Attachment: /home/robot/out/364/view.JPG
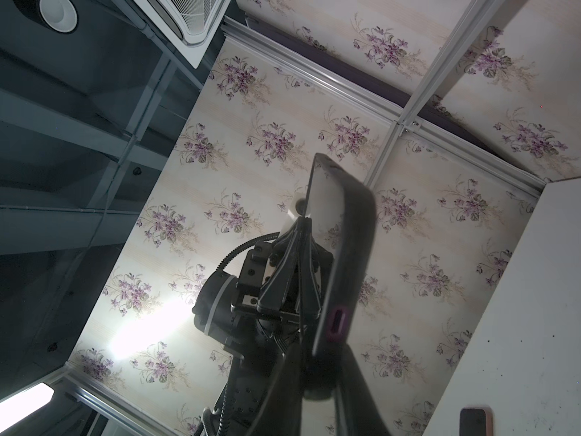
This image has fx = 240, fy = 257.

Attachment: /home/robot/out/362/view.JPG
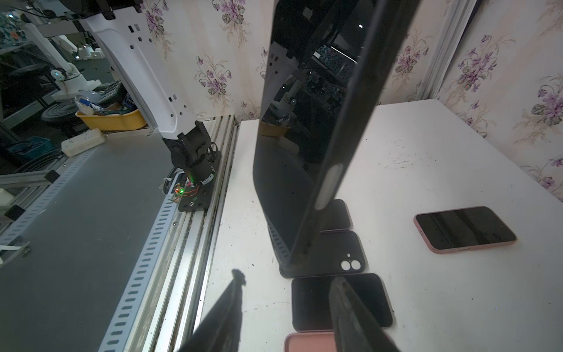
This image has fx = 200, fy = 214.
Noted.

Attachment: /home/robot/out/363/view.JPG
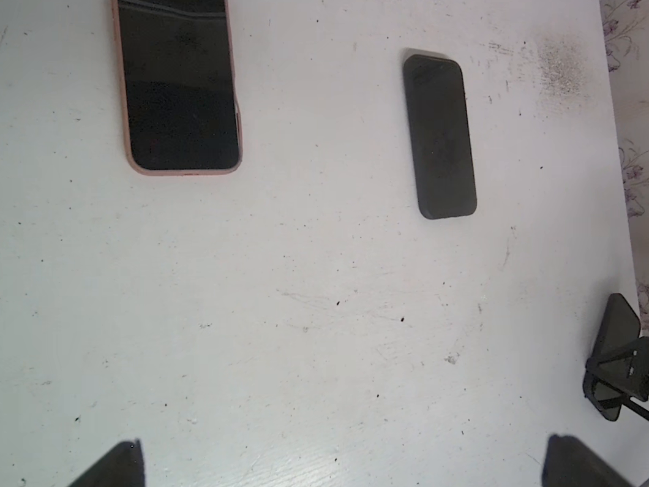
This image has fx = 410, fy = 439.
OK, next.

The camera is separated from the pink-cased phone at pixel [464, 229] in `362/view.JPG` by 36.7 cm.
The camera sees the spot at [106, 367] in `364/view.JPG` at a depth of 77.3 cm.
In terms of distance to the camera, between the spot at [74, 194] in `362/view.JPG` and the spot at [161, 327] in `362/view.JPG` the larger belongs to the spot at [74, 194] in `362/view.JPG`.
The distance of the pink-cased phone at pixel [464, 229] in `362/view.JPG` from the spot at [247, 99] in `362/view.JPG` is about 69.2 cm.
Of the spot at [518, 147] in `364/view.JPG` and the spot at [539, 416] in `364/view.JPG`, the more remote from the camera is the spot at [518, 147] in `364/view.JPG`.
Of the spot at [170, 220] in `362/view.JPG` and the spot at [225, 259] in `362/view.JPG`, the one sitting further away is the spot at [170, 220] in `362/view.JPG`.
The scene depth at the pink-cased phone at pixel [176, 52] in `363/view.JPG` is 28.0 cm.
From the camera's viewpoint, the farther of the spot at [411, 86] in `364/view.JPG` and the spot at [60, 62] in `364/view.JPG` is the spot at [60, 62] in `364/view.JPG`.
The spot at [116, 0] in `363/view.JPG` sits 26.4 cm from the camera.
